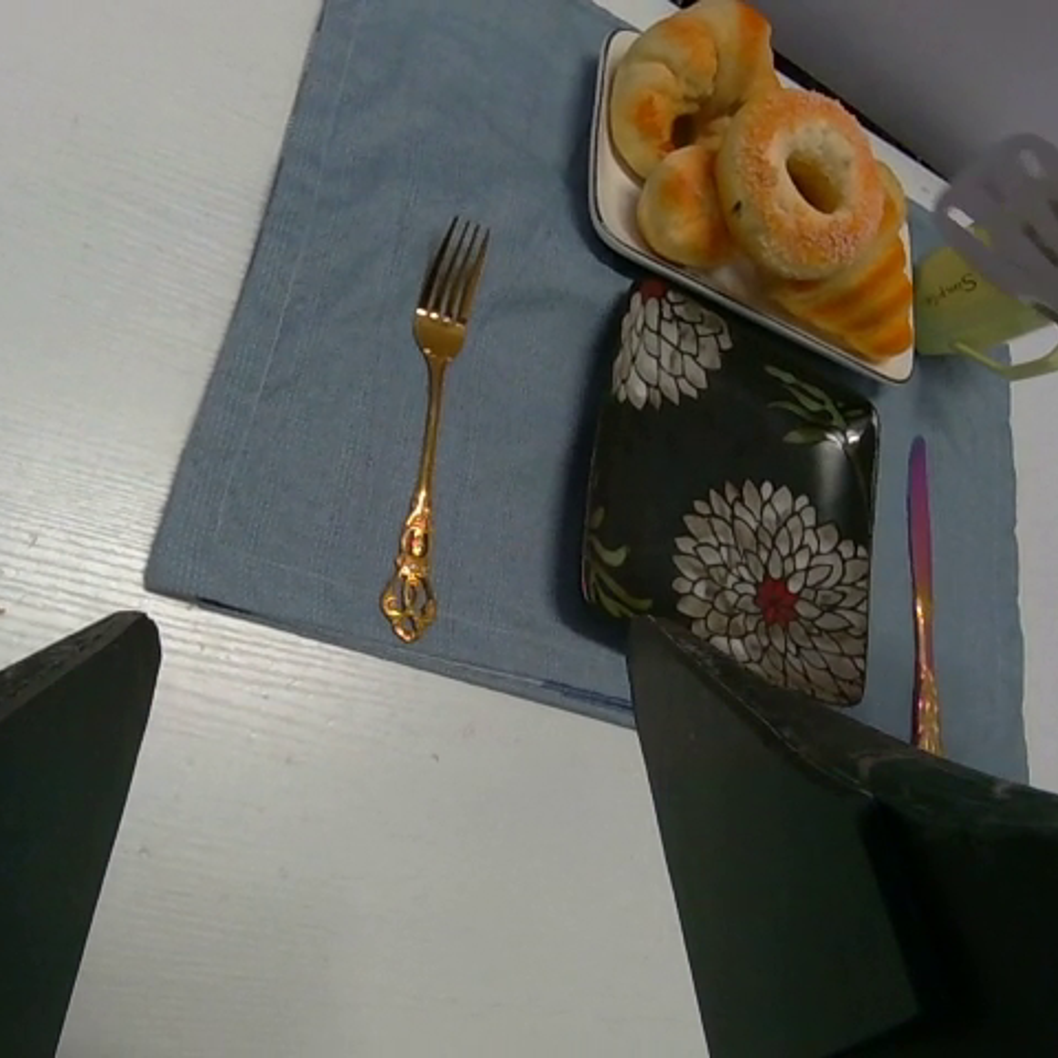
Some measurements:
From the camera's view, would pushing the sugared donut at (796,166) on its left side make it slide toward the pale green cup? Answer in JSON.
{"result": "yes"}
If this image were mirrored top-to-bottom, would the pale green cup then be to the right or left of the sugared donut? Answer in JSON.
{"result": "right"}
